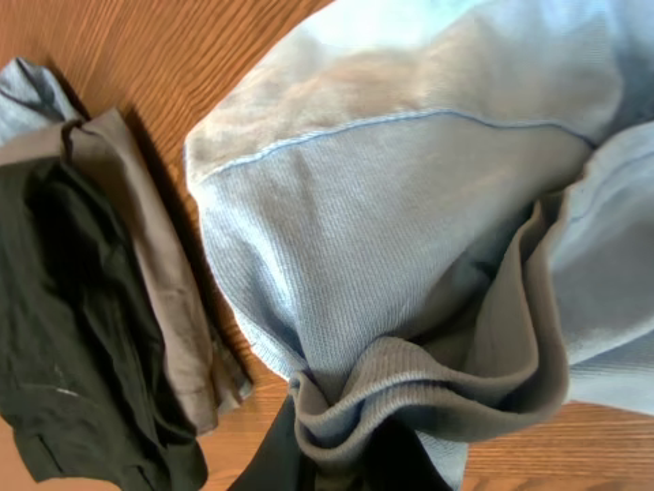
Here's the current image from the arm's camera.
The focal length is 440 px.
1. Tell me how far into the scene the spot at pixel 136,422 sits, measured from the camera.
0.319 meters
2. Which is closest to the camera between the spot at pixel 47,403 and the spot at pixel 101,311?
the spot at pixel 101,311
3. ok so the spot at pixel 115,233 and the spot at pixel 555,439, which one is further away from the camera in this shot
the spot at pixel 115,233
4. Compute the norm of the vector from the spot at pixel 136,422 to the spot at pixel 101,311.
0.088 meters
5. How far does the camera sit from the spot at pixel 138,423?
0.319 meters
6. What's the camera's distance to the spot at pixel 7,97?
0.326 meters
